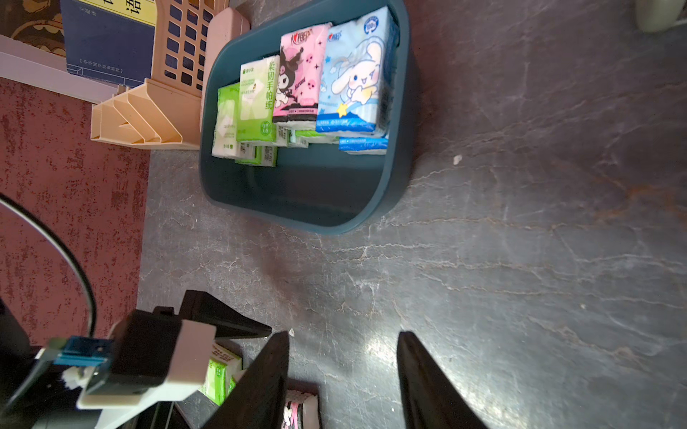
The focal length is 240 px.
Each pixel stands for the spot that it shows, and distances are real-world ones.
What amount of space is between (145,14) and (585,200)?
53.9cm

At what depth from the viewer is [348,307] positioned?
235 mm

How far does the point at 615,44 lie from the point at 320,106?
0.18 meters

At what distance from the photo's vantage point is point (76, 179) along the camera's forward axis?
51.7 cm

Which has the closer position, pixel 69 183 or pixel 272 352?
pixel 272 352

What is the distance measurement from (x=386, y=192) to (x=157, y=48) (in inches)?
14.65

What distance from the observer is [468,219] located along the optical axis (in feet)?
0.58

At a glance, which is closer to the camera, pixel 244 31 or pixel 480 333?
pixel 480 333

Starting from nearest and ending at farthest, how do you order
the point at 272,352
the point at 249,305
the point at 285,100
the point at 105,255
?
the point at 272,352, the point at 285,100, the point at 249,305, the point at 105,255

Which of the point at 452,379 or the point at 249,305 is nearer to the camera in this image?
the point at 452,379

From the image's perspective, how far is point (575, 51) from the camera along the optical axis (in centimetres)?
14.8

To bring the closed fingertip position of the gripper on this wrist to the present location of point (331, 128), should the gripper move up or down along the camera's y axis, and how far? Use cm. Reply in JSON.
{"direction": "up", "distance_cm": 10.8}

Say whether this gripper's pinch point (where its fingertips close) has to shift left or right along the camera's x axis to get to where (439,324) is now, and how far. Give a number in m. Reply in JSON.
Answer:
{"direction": "right", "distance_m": 0.077}

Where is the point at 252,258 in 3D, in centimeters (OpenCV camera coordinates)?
(-11.7, 6.1, 32.5)

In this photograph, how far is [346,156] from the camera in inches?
9.36

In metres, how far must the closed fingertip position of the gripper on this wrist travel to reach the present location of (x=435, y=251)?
0.12

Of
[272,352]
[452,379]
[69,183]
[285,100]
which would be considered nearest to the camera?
[272,352]

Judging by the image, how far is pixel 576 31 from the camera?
0.15 meters

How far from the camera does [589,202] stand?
0.14 meters

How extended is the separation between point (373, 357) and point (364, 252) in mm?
88

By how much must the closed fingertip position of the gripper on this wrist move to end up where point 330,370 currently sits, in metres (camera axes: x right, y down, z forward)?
(-0.009, 0.102, 0.150)

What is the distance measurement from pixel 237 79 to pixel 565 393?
0.39 metres

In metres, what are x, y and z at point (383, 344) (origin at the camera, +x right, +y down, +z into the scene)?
(0.039, 0.111, 0.214)

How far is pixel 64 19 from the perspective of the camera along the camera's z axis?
1.035 ft

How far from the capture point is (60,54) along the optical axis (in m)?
0.36

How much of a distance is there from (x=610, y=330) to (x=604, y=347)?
1.0 cm

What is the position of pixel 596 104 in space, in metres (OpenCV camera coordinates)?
(0.152, -0.058, 0.142)
